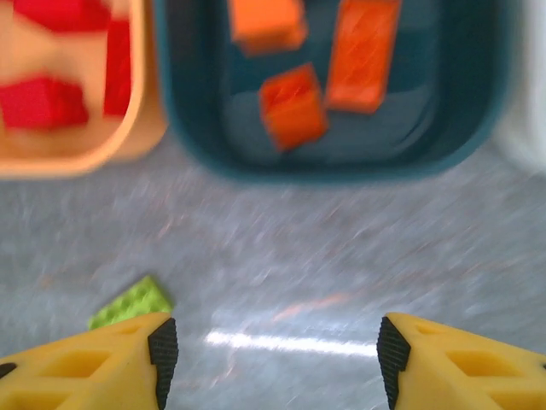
In camera directions, the orange lego @ column 367, row 27 must be moved to the light green lego @ column 142, row 299 by 15.1 cm left, 17.4 cm down and 4.7 cm forward.
The small square orange plastic brick @ column 291, row 102 is the target; the vertical direction the light green lego @ column 142, row 299 needs to travel in the image is up.
The small square orange plastic brick @ column 291, row 102, compared to the light green lego @ column 142, row 299, appears on the right side in the image.
